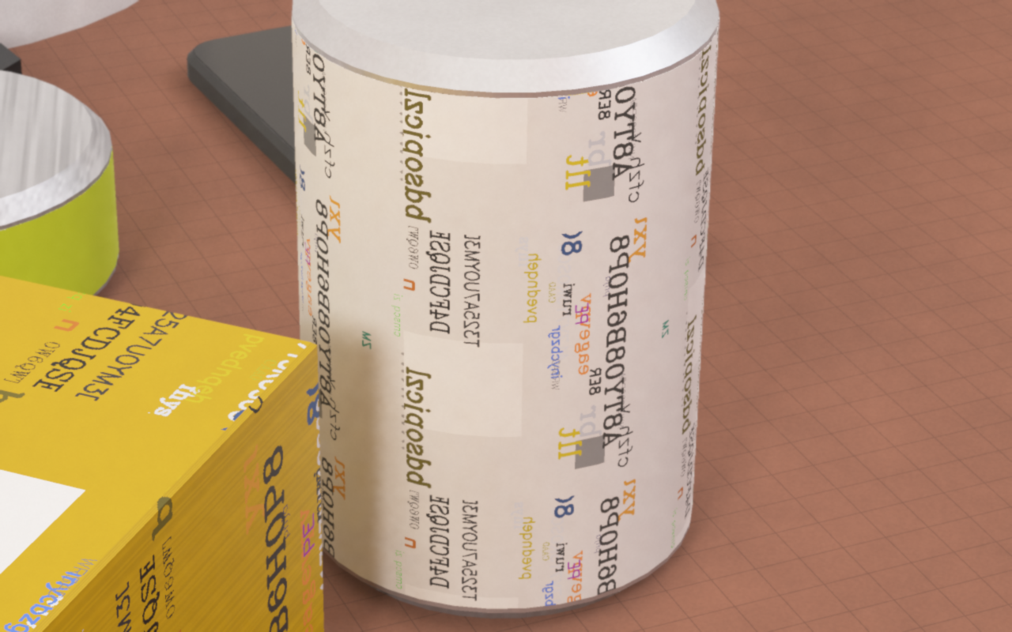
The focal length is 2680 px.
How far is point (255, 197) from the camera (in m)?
0.639
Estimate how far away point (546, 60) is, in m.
0.436
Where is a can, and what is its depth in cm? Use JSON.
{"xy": [504, 289], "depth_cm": 45.1}
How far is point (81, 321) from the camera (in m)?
0.438
